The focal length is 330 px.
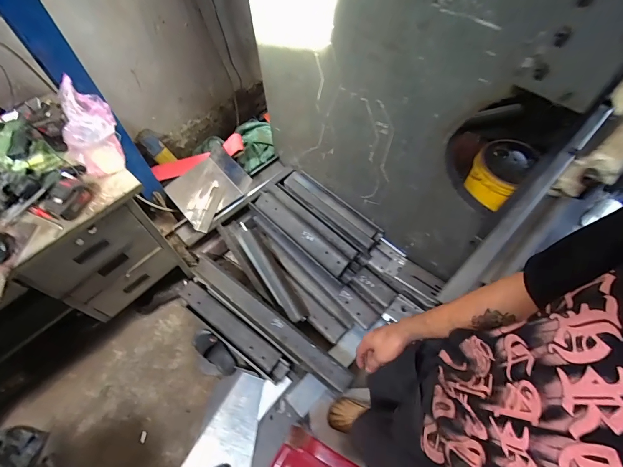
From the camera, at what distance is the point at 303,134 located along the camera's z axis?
1.550 metres

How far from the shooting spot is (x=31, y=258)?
92.9cm

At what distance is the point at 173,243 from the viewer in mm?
1745

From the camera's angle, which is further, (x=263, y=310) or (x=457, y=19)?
(x=263, y=310)

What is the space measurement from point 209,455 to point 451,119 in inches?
56.80

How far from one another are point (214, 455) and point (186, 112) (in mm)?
1647

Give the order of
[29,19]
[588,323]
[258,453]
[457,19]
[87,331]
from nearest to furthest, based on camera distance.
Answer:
1. [588,323]
2. [457,19]
3. [29,19]
4. [258,453]
5. [87,331]

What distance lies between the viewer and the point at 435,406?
0.426m

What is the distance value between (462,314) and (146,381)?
4.666ft

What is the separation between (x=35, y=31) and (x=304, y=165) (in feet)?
3.576

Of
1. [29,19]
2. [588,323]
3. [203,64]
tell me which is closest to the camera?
[588,323]

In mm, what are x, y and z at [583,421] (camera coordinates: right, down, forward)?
(184, 127, 226)

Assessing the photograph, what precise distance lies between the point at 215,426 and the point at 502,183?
1.591 metres

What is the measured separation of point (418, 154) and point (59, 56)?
117.6 cm

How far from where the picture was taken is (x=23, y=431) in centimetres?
130.3

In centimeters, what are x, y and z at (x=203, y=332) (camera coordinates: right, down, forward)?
(-48.9, 44.9, 148.3)

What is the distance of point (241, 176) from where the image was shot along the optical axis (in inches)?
67.00

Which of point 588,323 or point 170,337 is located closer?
point 588,323

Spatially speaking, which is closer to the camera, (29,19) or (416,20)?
(416,20)

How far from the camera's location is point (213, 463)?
123.6cm

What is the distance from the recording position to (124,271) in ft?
4.206

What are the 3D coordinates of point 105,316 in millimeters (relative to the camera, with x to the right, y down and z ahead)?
(-842, 340, 1331)

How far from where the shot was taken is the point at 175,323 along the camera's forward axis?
1586 mm
